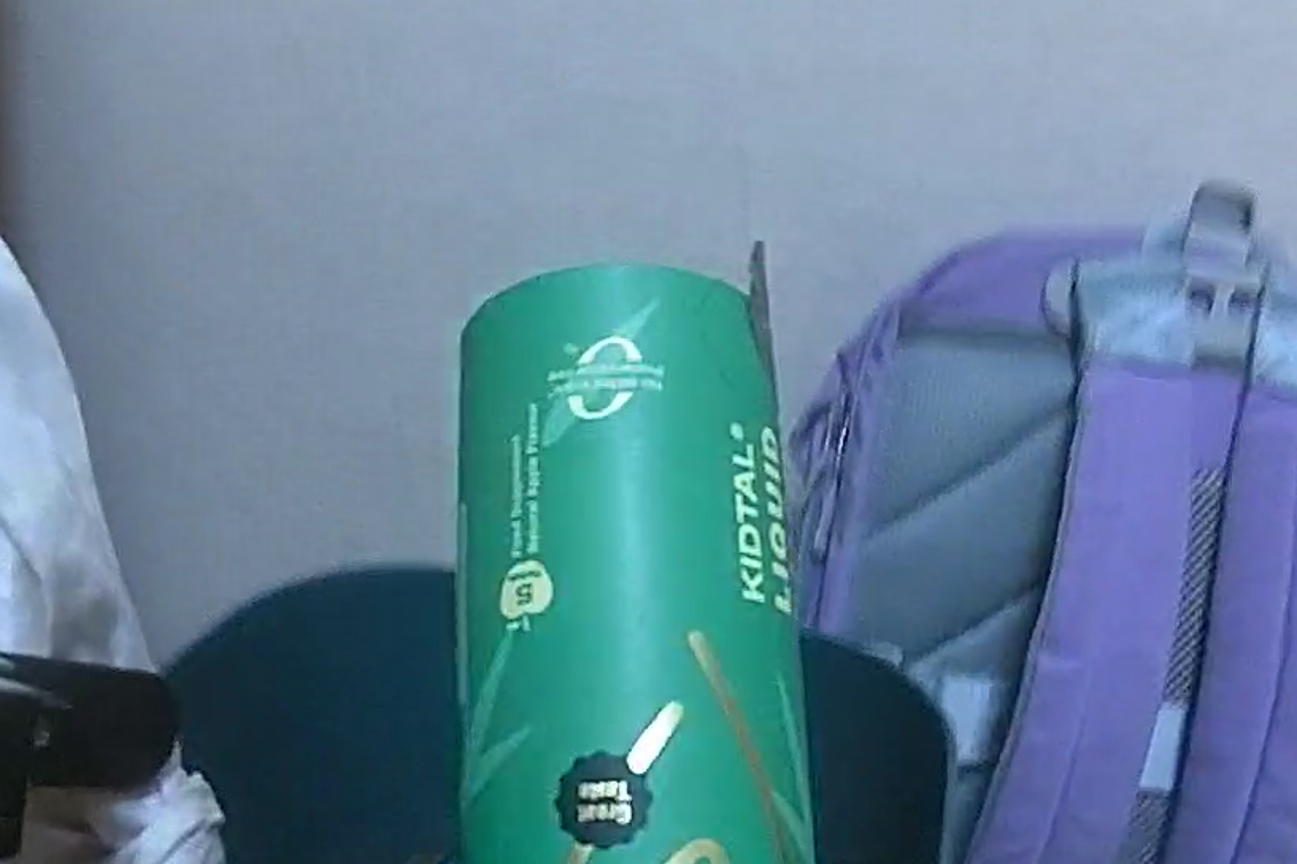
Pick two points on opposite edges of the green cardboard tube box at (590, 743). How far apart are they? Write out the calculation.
Actual size ≈ 4.1 cm
Edges: (461, 749), (805, 734)
Apparent size = √((805 − 461)² + (749 − 734)²) = 344 px
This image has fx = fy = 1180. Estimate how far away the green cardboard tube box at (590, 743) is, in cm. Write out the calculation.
Depth = focal length × actual size / apparent size = 1180 × 4.1 / 344 = 14.1 cm
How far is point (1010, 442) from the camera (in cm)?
46.7
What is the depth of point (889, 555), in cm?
49.0
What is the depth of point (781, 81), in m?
0.53
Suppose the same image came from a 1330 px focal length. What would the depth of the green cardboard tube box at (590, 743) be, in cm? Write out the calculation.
Depth = focal length × actual size / apparent size = 1330 × 4.1 / 344 = 15.9 cm
